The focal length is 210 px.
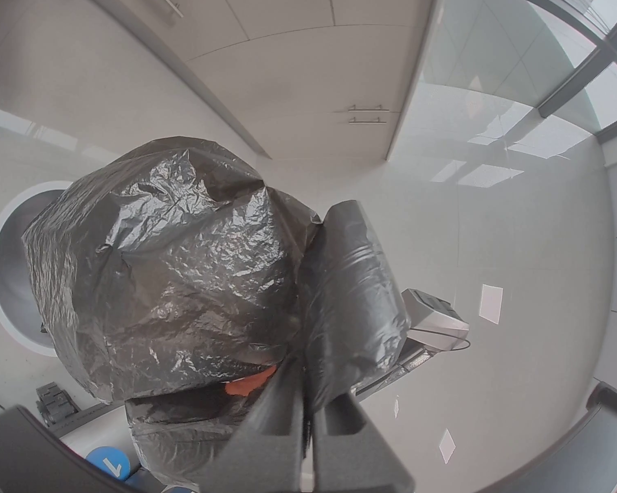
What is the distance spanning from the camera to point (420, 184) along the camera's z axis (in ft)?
3.335

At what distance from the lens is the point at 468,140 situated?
3.151ft

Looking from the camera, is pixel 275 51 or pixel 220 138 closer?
pixel 275 51

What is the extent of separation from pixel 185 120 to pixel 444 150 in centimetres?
126.7

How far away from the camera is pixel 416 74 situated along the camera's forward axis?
0.463 metres

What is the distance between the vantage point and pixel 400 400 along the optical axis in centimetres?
98.5

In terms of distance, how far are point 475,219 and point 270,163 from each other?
1201mm

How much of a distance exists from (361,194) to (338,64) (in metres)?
0.667

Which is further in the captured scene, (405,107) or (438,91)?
(438,91)

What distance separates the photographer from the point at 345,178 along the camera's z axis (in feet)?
3.610

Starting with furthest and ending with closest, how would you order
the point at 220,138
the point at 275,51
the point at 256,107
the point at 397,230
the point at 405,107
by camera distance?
the point at 397,230 → the point at 220,138 → the point at 256,107 → the point at 405,107 → the point at 275,51

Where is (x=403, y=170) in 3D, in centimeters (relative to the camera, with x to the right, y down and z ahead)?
(51.0, -40.7, 103.7)

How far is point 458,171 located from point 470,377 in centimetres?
116.6

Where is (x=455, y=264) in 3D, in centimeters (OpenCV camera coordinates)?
(76.4, 9.2, 96.6)

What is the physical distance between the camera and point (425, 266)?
3.282 feet

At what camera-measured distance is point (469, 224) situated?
95.4 centimetres

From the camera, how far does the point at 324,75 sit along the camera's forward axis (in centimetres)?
54.0

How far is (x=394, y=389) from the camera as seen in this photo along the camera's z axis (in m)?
0.997

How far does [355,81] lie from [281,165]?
0.704m

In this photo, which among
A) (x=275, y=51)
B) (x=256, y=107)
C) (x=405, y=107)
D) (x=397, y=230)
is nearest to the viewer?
(x=275, y=51)

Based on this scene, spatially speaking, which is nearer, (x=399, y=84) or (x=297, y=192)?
(x=399, y=84)

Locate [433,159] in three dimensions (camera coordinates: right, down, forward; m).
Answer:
(0.681, -0.475, 1.004)

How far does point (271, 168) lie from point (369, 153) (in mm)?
565
